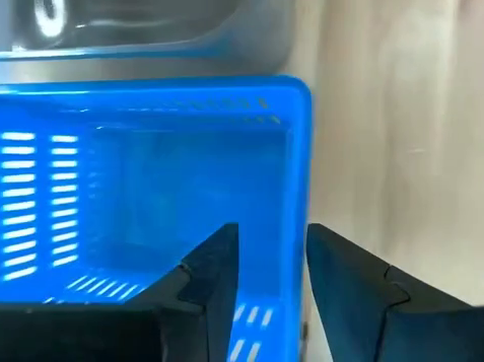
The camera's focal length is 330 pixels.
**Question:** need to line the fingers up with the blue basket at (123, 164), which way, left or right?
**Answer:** left

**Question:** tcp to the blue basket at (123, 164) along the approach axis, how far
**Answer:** 12.5 centimeters

